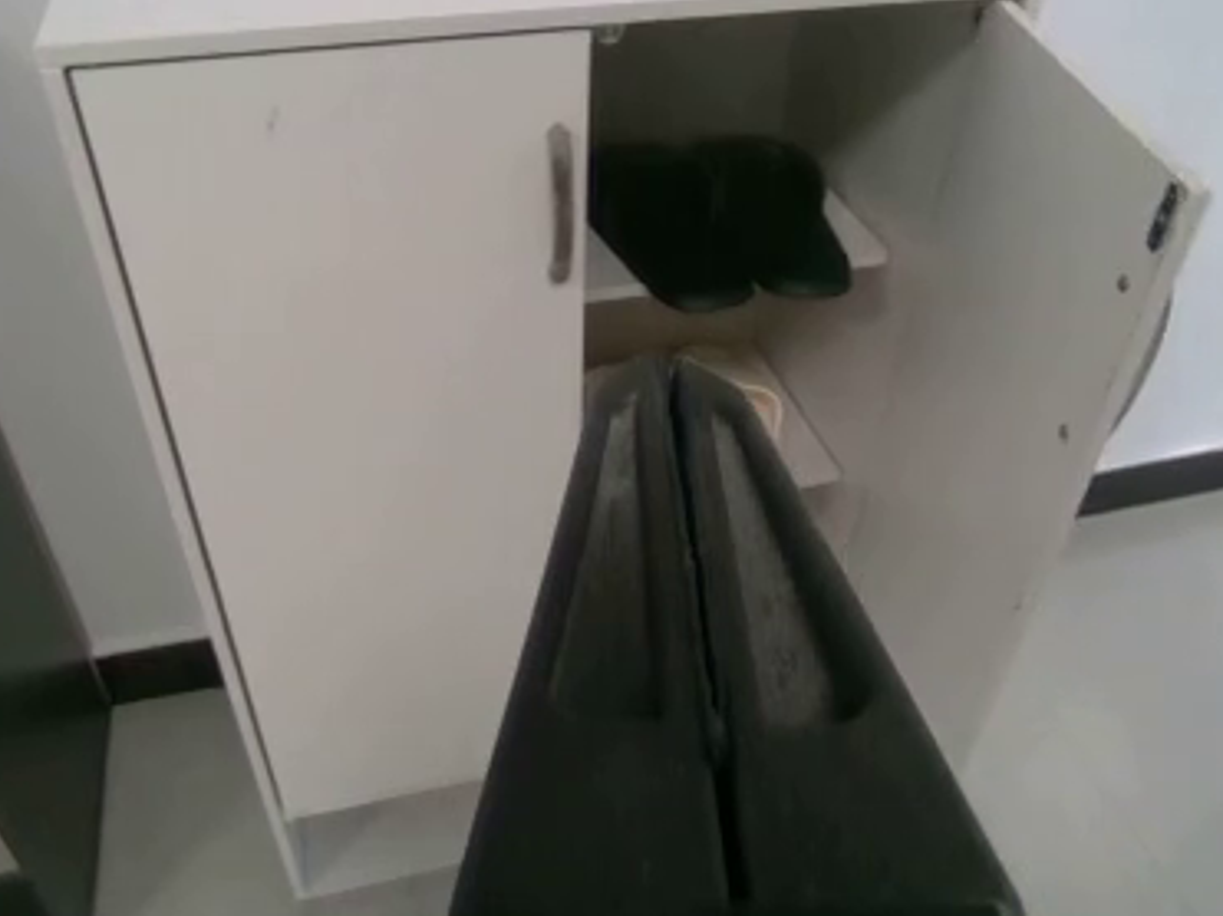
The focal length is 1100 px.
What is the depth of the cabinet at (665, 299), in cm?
51.9
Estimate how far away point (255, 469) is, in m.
0.61
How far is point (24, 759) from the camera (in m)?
0.81
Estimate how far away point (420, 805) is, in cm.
97.3
